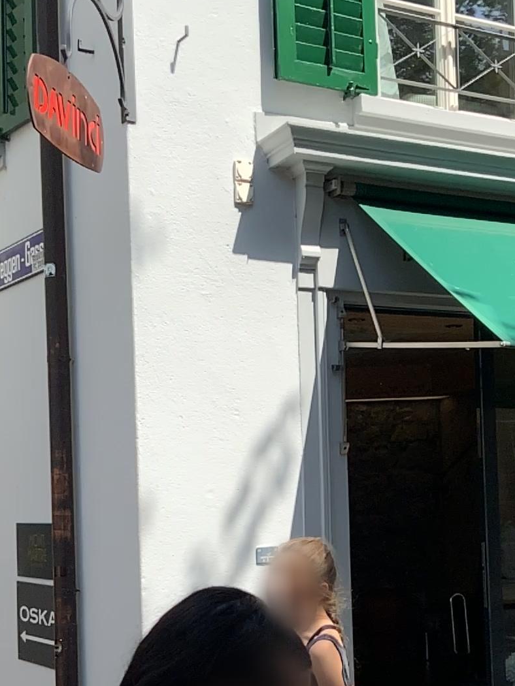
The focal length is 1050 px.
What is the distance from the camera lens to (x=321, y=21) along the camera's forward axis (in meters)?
4.99

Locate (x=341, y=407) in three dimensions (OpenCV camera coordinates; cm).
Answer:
(39, 30, 487)

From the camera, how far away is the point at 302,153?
191 inches

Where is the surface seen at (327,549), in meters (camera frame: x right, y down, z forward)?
(0.20, 0.60, 2.99)

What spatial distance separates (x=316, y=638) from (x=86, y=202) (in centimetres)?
250

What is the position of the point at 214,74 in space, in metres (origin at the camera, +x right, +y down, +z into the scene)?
(-0.19, -1.17, 4.73)

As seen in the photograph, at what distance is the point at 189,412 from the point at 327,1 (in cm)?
203

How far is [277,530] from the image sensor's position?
15.0ft

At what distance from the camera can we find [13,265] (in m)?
5.08

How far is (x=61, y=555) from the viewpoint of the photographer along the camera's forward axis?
4.74 meters

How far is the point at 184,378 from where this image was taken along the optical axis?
4491 mm

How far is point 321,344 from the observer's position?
4804 mm

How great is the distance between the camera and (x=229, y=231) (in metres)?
4.67

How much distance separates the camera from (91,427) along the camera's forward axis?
181 inches

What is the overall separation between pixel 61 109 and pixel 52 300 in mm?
843
